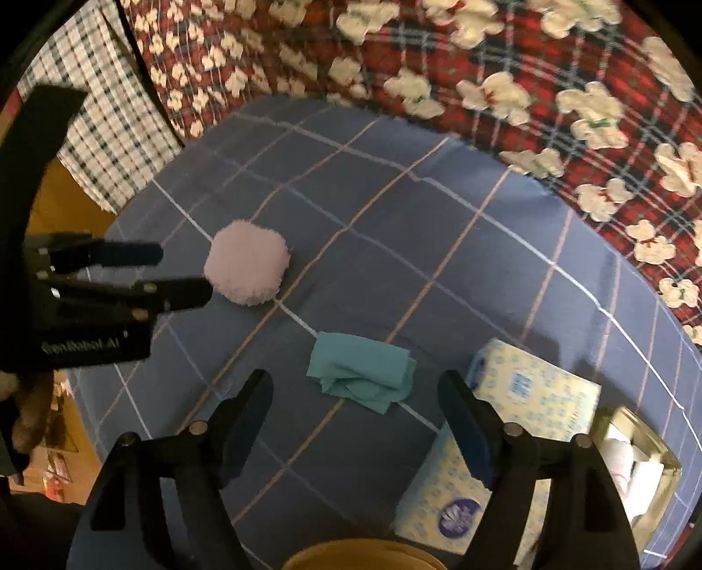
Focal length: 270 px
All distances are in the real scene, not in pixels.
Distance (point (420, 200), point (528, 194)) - 5 inches.
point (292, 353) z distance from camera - 8 inches.
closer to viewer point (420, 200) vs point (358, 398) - Point (358, 398).
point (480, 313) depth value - 8 inches.
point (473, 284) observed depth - 8 inches.
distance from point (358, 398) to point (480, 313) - 4 inches.
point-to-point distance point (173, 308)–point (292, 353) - 4 inches.
